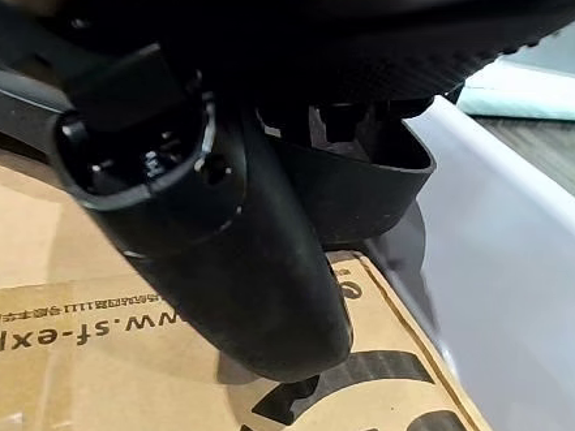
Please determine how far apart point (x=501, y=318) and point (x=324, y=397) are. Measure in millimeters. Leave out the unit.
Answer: 88
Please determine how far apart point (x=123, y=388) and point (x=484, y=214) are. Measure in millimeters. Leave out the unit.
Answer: 155
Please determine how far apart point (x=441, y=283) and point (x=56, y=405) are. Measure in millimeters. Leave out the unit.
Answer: 162
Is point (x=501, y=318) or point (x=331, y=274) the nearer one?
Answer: point (x=331, y=274)
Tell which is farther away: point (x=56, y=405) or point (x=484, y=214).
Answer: point (x=484, y=214)
